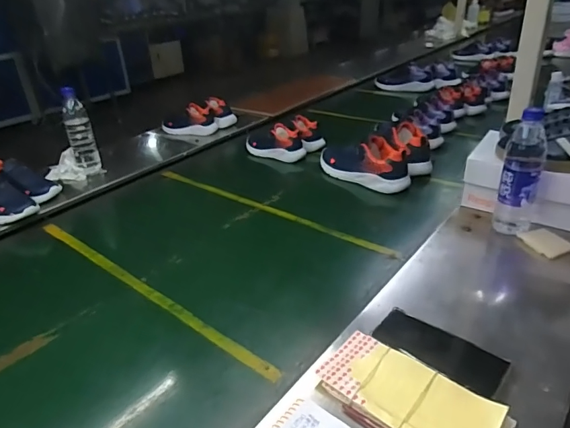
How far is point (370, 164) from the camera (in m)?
1.03
